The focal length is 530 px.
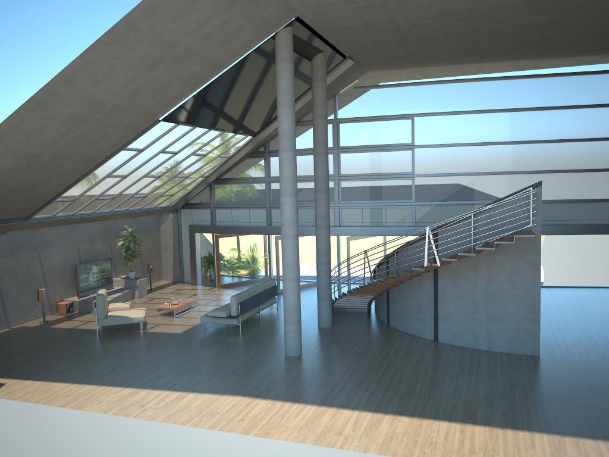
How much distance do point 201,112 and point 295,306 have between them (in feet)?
17.1

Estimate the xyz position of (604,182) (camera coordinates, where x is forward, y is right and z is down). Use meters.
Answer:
(15.55, 8.84, -1.36)

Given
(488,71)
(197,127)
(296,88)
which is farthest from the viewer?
(488,71)

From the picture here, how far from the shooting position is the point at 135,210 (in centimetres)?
1755

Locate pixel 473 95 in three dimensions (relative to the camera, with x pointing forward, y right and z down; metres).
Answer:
(15.96, 5.12, -4.02)

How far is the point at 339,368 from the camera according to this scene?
1061cm

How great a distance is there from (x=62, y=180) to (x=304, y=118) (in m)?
8.02

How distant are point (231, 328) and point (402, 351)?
4.60 m

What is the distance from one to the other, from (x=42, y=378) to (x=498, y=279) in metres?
9.54

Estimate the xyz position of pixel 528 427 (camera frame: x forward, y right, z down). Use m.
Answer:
(7.87, 3.34, 2.97)

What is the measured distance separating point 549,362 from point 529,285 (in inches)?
61.7

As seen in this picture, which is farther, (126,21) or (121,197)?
(121,197)

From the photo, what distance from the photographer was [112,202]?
51.5 feet

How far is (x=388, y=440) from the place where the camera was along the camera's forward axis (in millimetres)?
7612

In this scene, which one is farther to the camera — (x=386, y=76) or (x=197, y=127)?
(x=386, y=76)

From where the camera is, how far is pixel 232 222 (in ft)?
62.6

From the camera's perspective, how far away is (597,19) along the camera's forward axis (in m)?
11.6

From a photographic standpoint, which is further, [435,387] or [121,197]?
[121,197]

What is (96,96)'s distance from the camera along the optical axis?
9.69m

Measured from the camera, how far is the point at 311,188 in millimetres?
17636

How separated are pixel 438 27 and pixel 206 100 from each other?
5.50 meters

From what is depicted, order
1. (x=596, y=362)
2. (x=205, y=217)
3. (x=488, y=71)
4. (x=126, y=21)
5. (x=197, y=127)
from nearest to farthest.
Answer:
(x=126, y=21) < (x=596, y=362) < (x=197, y=127) < (x=488, y=71) < (x=205, y=217)

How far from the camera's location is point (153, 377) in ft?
34.0
